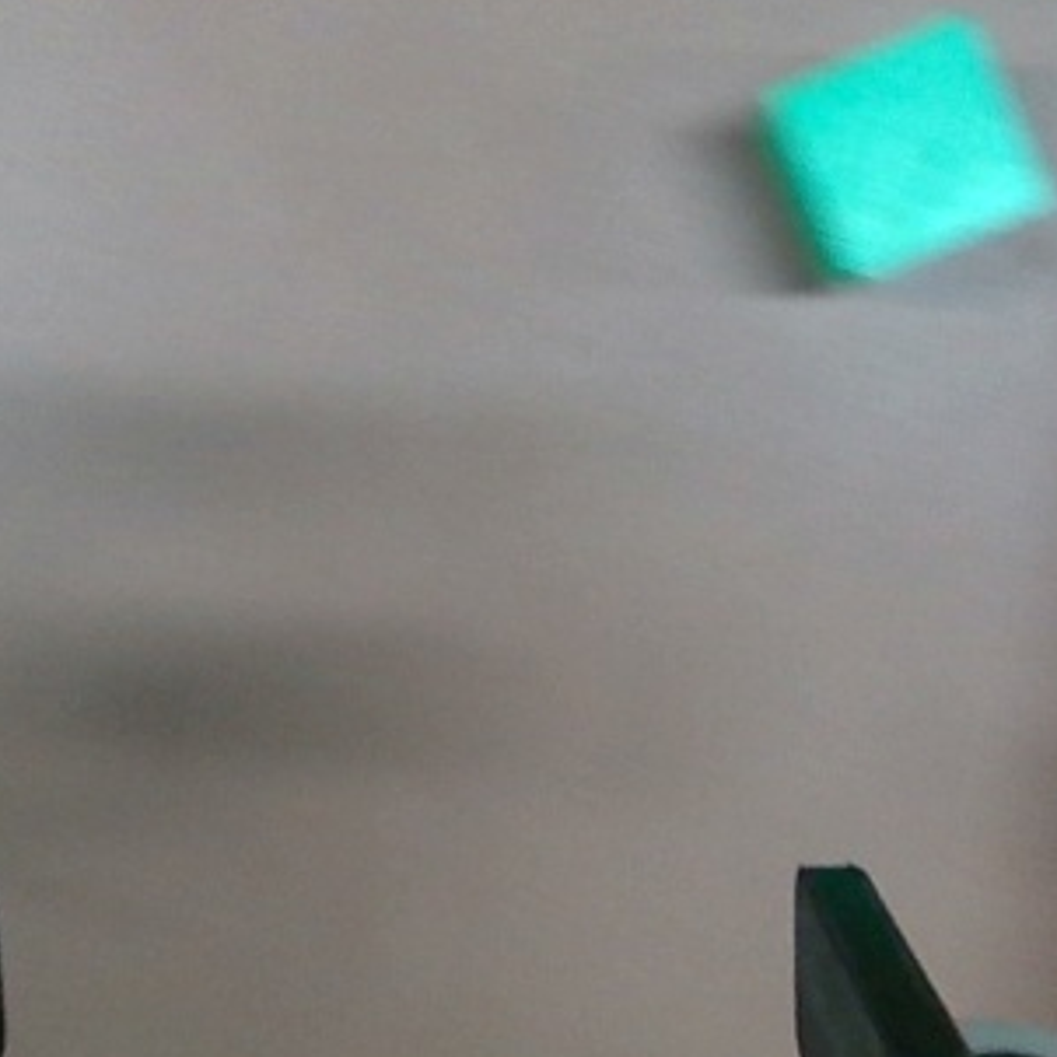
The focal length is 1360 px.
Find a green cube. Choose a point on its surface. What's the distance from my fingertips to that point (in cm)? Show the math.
Where the fingertips would meet: pixel (398, 894), depth ≈ 16.4 cm
Green cube: pixel (904, 148), depth ≈ 31.0 cm
Forward = object depth - fingertip depth = 31.0 - 16.4 = 14.6 cm
Right of the fingertips ≈ 10.6 cm
Down from the fingertips ≈ -11.8 cm
Distance = √(forward² + right² + down²) = √(14.6² + 10.6² + (-11.8)²) = 21.6 cm
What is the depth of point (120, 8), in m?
0.38
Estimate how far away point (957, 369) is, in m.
0.36
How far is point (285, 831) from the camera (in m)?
0.38
